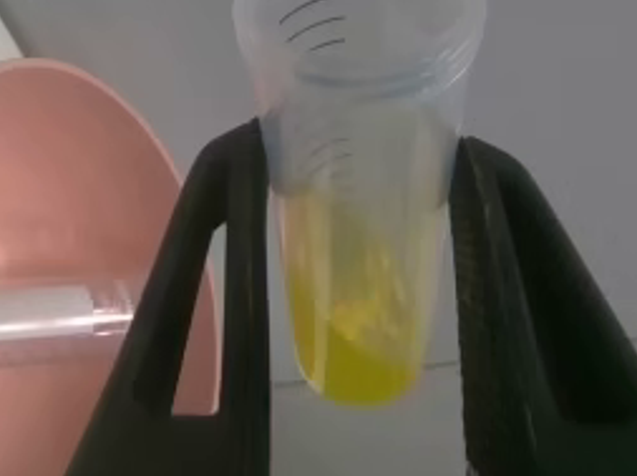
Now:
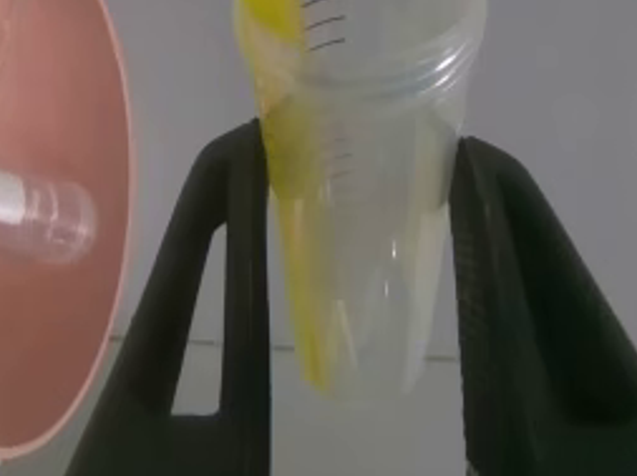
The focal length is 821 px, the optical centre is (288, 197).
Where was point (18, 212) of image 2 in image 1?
[90, 319]
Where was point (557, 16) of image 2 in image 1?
out of view
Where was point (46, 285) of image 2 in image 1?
hidden
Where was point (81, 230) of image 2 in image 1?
hidden
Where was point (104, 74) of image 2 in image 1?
[145, 161]
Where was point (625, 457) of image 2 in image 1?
on the gripper
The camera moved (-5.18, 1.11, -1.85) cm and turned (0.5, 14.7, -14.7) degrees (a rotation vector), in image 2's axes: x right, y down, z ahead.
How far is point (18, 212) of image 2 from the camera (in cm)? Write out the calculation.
Match in image 1: (90, 319)
Lens distortion: small
With the camera's turn undone = (90, 319) rotated by (-0.5, -14.7, 14.7) degrees = (-181, 251)
Parallax in x = -181 - 18 = -199 px
Pixels from centre = -181 - 288 = -469 px
Depth = (focal length * move right - pixels from centre * move ahead) / parallax = (821 * (-5.18) - (-469) * (-1.85)) / (-199) = (-4252.78 - 867.65) / (-199) = -5120.43 / (-199) = 25.7 cm
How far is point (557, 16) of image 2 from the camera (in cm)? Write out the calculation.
Match in image 1: out of view, so can't triangulate
Depth: about 32.2 cm
